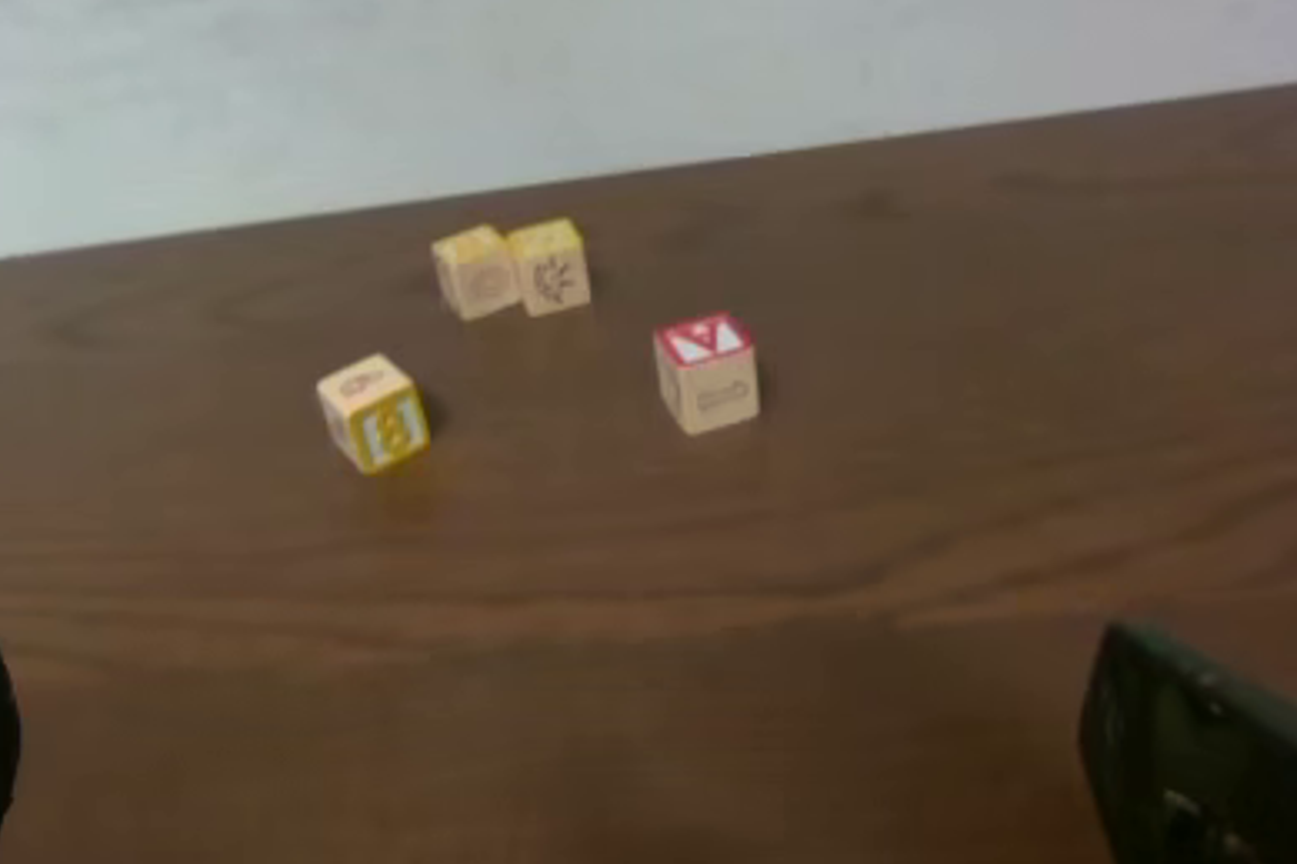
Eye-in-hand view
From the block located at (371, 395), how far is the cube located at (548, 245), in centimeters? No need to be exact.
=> I get 11 centimeters.
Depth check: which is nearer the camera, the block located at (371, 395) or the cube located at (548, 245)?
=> The block is in front.
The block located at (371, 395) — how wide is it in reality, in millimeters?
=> 35 millimeters wide.
